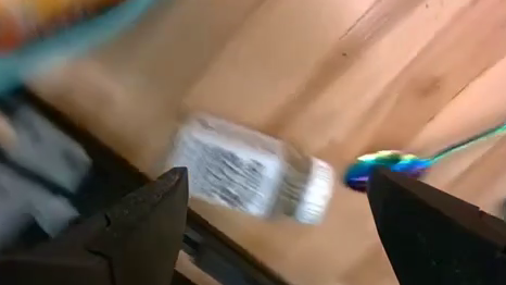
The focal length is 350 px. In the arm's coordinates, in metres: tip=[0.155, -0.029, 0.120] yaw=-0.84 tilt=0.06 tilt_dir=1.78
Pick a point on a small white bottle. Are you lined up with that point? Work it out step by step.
Small white bottle: pixel (249, 181)
Where the gripper would land: (272, 83)
Error right in the image: about -0.013 m
Error up in the image: about -0.052 m
Image right, in the arm's axes = (cos(yaw), sin(yaw)) = (cos(-0.84), sin(-0.84)) = (0.667, -0.745)
Image up, in the arm's axes = (-sin(yaw), cos(yaw)) = (0.745, 0.667)
Move = error right * image right + error up * image up = -0.013 * (0.667, -0.745) + (-0.052) * (0.745, 0.667) = (-0.047, -0.025) m
New position = tip + move = (0.155, -0.029) + (-0.047, -0.025) = (0.108, -0.054) m
Distance to move = sqrt((-0.047)^2 + (-0.025)^2) = 0.053 m
Lined up (within 0.02 m)? 0.053 >= 0.02, so no
